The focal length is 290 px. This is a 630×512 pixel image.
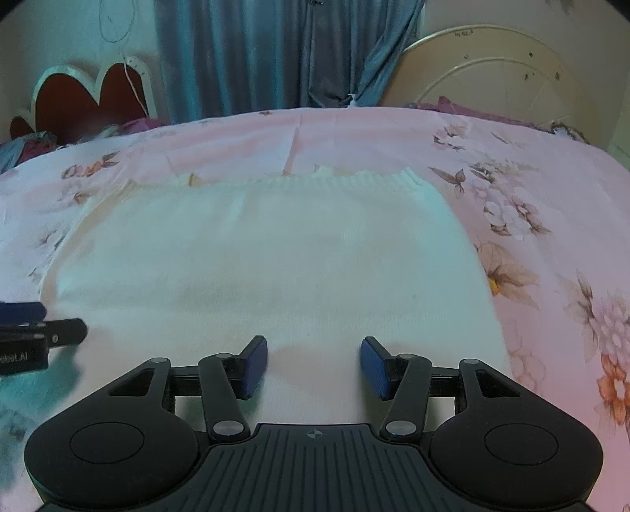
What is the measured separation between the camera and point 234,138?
1.240 ft

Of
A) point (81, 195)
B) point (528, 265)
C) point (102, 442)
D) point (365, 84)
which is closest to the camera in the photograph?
point (102, 442)

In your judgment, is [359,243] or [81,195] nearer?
[359,243]

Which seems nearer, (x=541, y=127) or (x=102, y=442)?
(x=102, y=442)

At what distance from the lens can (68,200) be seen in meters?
0.302

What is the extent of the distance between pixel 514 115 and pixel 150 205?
195.2cm

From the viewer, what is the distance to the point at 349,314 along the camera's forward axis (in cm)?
18.5

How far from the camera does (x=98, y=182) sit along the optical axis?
1.048 ft

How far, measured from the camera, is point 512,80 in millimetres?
1144

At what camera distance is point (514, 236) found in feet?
0.820

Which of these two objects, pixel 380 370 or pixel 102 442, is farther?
pixel 380 370

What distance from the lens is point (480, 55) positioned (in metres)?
1.078

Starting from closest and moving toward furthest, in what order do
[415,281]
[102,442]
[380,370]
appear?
[102,442] < [380,370] < [415,281]

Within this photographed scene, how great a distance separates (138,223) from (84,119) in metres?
1.810

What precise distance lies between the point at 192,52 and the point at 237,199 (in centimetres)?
138.7

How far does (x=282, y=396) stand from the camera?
0.488 ft

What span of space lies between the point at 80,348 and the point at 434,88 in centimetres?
173.0

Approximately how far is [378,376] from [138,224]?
266mm

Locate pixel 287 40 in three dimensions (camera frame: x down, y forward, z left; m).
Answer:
(-1.092, 1.065, 0.129)

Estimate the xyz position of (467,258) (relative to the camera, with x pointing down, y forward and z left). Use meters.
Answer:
(-0.012, 0.214, -0.123)

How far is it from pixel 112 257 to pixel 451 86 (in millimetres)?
1708

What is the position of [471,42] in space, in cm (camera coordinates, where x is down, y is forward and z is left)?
(-122.8, 103.6, -83.5)

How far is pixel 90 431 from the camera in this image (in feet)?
0.144
